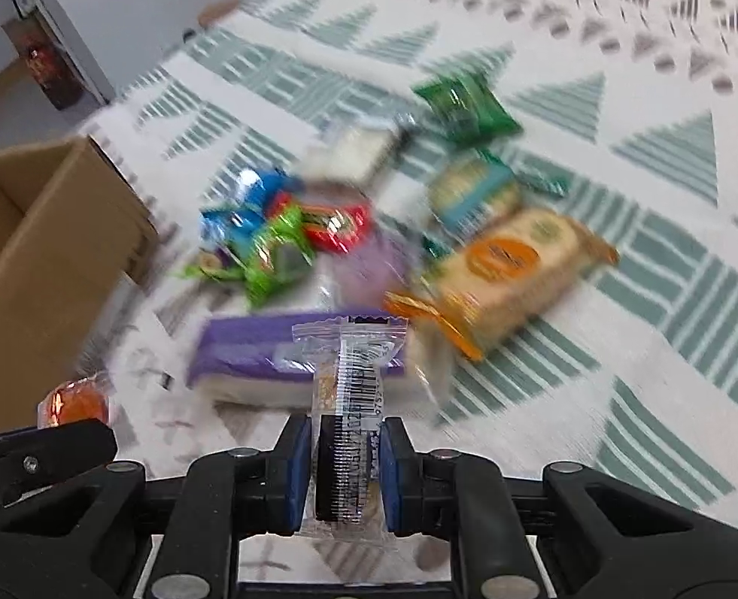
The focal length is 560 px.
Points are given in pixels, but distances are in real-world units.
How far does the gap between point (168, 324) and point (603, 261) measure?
0.811 feet

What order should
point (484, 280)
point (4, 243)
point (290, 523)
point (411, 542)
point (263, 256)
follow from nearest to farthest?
point (290, 523) → point (411, 542) → point (484, 280) → point (263, 256) → point (4, 243)

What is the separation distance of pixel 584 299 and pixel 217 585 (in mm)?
228

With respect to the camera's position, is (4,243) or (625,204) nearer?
(625,204)

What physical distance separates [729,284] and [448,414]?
5.89 inches

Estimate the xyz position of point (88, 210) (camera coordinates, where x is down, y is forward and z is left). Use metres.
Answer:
(-0.053, 0.304, 0.168)

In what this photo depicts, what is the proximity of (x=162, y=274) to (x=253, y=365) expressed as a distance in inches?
5.83

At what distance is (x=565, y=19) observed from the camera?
39.1 cm

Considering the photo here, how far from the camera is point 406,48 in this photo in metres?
0.424

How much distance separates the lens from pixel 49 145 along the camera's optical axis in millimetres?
323

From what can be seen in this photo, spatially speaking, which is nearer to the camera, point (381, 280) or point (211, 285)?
point (381, 280)

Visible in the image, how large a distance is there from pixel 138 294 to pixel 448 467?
306mm

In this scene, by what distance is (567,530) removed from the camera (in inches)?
3.01

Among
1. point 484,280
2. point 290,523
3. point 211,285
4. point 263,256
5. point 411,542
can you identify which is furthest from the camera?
point 211,285

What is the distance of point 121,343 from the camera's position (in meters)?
0.330

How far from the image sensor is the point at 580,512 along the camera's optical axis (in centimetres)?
7.5

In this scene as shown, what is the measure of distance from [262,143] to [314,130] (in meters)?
0.042

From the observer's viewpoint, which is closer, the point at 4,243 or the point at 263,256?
the point at 263,256

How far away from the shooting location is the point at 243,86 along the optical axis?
0.469 meters

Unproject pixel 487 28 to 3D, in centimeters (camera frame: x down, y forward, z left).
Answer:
(-21.8, 41.1, -9.7)

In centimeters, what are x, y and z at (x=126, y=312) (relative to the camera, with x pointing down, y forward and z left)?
(0.9, 34.5, 15.8)

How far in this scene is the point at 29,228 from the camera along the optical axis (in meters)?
0.268

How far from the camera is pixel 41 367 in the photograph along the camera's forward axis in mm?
276
